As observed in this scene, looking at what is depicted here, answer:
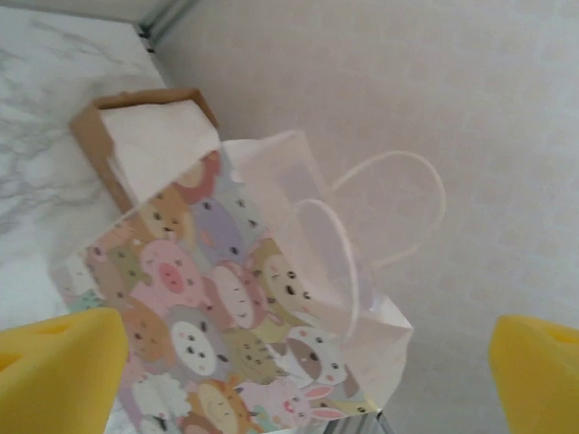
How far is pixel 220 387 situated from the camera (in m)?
0.343

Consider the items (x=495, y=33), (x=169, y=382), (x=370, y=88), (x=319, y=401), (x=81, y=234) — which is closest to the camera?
(x=319, y=401)

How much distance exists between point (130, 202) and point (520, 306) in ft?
1.819

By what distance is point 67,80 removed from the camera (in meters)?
0.523

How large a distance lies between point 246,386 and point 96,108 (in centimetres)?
34.3

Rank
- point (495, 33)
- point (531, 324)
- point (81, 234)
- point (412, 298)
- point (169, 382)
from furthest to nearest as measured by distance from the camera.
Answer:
point (412, 298), point (495, 33), point (81, 234), point (169, 382), point (531, 324)

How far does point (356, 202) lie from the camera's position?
2.151 ft

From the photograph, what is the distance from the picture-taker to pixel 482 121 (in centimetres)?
53.8

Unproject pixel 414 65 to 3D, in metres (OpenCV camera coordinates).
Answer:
(0.174, -0.212, 0.557)

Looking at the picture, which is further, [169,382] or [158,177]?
[158,177]

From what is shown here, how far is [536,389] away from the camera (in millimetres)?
76

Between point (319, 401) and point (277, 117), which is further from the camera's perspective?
point (277, 117)

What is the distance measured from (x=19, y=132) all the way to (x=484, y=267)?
0.619m

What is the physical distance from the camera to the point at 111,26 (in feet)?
2.043

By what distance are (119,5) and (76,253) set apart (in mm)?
448

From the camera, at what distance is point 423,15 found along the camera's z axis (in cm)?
53.3

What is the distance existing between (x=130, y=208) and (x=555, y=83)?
0.542 meters

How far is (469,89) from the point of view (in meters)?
0.534

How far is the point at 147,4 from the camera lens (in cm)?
66.9

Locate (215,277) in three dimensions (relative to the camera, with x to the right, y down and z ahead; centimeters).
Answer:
(-5.4, 4.4, 30.5)

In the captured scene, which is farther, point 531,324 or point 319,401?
point 319,401

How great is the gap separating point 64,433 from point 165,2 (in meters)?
0.740

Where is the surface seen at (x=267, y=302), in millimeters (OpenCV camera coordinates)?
(-15, 60, 288)
